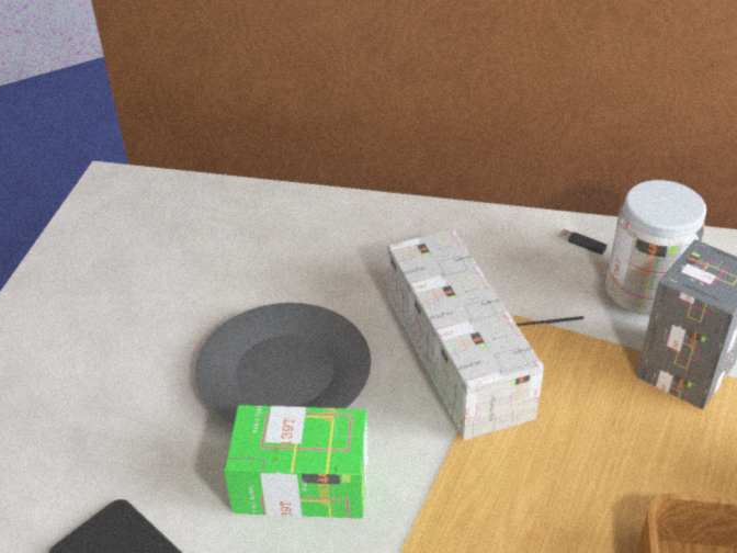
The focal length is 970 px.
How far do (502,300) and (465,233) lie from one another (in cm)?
11.5

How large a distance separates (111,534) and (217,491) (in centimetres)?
9.4

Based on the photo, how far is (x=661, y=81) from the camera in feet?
3.622

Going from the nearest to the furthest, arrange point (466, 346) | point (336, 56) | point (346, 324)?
1. point (466, 346)
2. point (346, 324)
3. point (336, 56)

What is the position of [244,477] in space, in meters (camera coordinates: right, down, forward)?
(-0.101, 0.163, 0.789)

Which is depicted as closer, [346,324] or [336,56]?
[346,324]

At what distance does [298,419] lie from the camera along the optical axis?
0.820 meters

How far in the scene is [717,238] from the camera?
1.079m

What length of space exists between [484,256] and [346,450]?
13.74 inches

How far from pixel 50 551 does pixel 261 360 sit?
0.858 feet

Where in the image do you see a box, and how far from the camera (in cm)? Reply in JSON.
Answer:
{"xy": [699, 322], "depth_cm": 83.9}

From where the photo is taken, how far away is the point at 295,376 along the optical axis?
3.064 feet

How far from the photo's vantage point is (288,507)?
81.3cm

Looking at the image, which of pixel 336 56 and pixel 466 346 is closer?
pixel 466 346

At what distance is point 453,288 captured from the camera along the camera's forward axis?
919mm

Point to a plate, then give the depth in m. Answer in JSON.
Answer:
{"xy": [283, 360], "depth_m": 0.950}

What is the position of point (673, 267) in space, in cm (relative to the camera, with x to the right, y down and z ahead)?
(27.1, -0.8, 85.7)

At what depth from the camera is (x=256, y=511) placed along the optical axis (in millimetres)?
820

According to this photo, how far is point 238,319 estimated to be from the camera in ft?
3.214

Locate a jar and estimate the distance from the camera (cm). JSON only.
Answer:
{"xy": [652, 240], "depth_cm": 92.4}
